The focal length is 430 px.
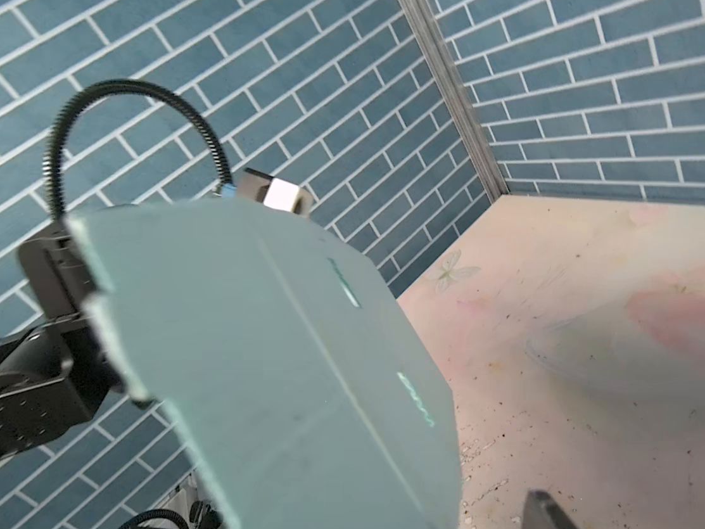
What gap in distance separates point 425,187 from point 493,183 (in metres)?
0.162

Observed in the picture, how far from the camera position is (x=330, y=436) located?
0.094 meters

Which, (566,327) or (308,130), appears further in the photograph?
(308,130)

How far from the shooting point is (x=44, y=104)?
0.597 m

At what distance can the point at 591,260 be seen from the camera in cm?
57.7

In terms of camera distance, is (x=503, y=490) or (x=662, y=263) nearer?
(x=503, y=490)

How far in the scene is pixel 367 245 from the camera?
82.5cm

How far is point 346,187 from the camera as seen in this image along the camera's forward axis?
30.99 inches

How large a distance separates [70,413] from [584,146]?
73.6cm

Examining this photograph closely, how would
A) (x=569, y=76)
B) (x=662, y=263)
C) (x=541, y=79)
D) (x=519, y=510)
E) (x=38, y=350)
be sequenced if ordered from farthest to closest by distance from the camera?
1. (x=541, y=79)
2. (x=569, y=76)
3. (x=662, y=263)
4. (x=519, y=510)
5. (x=38, y=350)

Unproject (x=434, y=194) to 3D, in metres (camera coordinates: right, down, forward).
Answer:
(0.172, -0.132, 0.868)

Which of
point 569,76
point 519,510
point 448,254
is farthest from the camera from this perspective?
point 448,254

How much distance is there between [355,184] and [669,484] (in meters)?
0.613

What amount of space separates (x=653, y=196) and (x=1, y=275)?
930 mm

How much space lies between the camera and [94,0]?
59.9cm

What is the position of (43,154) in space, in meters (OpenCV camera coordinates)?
(-0.399, -0.134, 0.605)

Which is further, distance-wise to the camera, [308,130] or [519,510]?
[308,130]

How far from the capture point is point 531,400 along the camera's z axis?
0.467 metres

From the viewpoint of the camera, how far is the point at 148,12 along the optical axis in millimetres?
625

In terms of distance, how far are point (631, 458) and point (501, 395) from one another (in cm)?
15.5

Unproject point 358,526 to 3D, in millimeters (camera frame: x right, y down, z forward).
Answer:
(2, 50, 88)

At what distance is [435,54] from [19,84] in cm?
63.2

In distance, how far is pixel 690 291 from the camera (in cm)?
44.9
